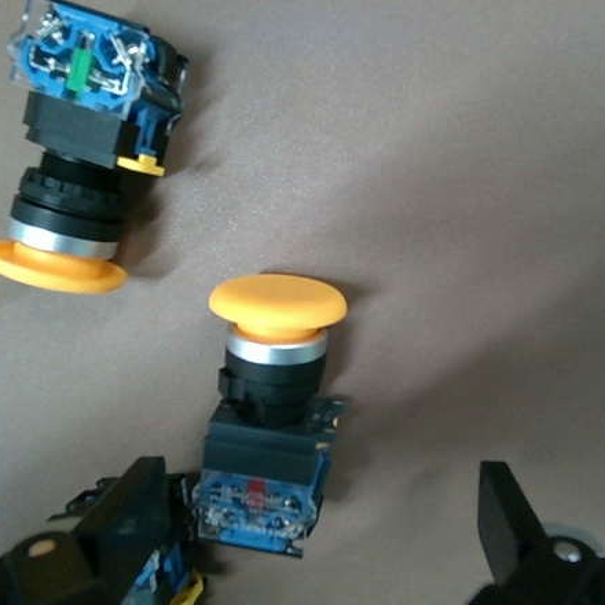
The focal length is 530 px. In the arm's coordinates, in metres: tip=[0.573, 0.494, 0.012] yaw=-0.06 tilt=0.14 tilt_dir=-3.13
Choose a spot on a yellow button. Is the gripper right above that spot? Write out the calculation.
Yellow button: at (274, 308)
Going straight down, the gripper lands at: (327, 470)
Error right in the picture ~ -0.011 m
Error up in the picture ~ 0.053 m
Picture right, in the arm's axes = (cos(yaw), sin(yaw)) = (cos(-0.06), sin(-0.06)) = (0.998, -0.060)
Picture up, in the arm's axes = (-sin(yaw), cos(yaw)) = (0.060, 0.998)
Move = error right * picture right + error up * picture up = -0.011 * (0.998, -0.060) + 0.053 * (0.060, 0.998) = (-0.008, 0.054) m
Target = tip + move = (0.573, 0.494) + (-0.008, 0.054) = (0.565, 0.548) m
Length of the move = sqrt((-0.008)**2 + 0.054**2) = 0.055 m
Lined up (within 0.02 m)? 0.055 >= 0.02, so no
